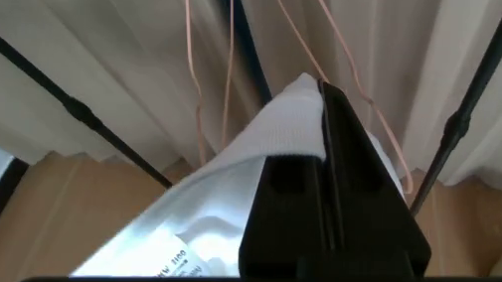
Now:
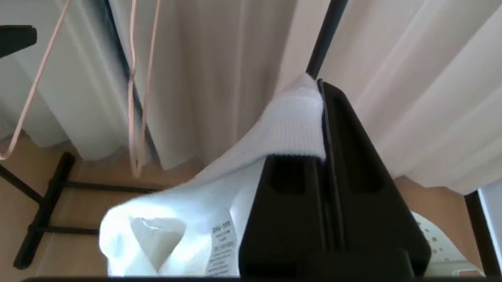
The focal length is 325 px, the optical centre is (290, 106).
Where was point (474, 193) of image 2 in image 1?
out of view
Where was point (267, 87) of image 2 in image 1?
[405, 96]
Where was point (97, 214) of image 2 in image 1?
hidden
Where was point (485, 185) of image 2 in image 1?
out of view
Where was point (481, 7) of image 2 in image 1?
out of view
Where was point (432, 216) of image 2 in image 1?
out of view
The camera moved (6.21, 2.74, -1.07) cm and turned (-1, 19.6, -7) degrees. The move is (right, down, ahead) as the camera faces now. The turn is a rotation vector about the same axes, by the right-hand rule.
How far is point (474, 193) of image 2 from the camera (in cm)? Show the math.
Match in image 1: out of view, so can't triangulate
Depth by eye ≈ 144.5 cm
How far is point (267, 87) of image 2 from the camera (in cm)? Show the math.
Match in image 1: (405, 96)
Lens distortion: small
Corrected for the turn = (405, 96) rotated by (1, -19.6, 7) degrees = (290, 98)
Disparity in x = 290 - 267 = 23 px
Pixels from centre = 290 - 290 = 0 px
Depth = (focal length · move right - pixels from centre · move ahead) / disparity = (325 · 6.21 - 0 · (-1.07)) / 23 = (2018.25 - 0) / 23 = 2018.25 / 23 = 87.8 cm
